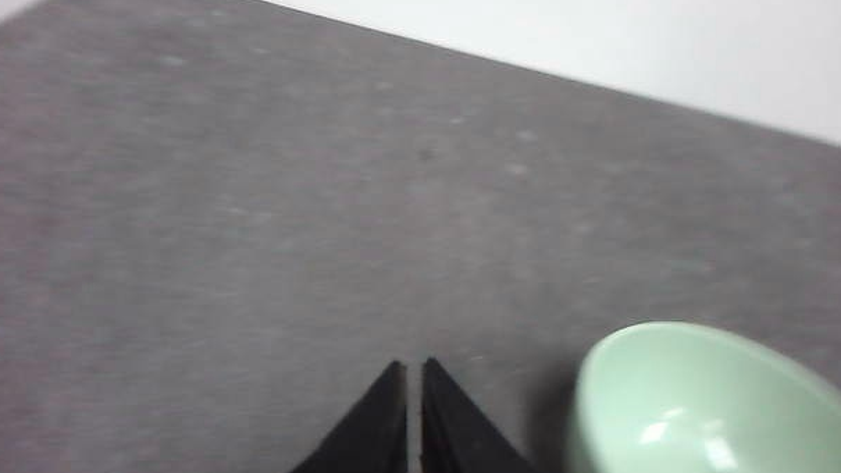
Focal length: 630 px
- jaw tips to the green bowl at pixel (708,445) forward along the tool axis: 5.2 in.
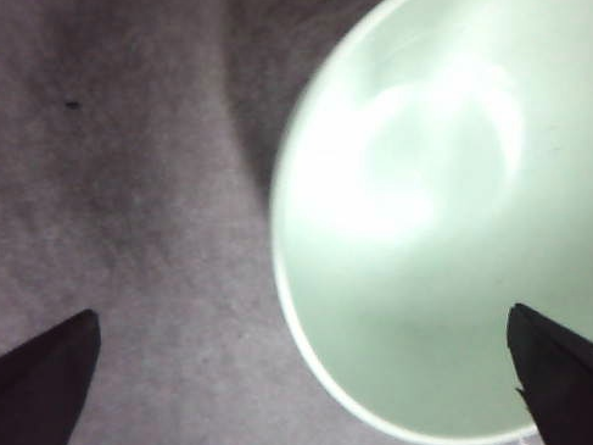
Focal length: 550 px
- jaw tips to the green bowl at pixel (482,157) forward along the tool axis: 3.5 in.
